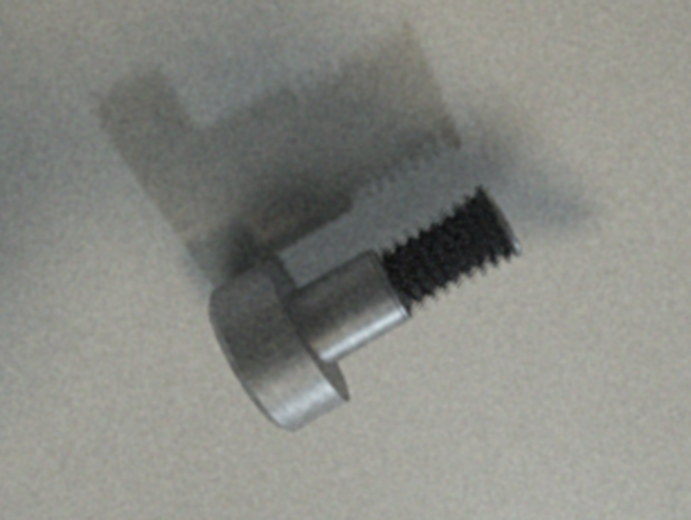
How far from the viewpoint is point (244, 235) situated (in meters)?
0.140

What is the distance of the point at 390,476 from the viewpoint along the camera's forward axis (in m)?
0.167

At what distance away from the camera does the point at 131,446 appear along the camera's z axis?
153mm

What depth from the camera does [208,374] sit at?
0.150 m

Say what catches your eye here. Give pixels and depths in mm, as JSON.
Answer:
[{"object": "bolt", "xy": [345, 309], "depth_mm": 129}]
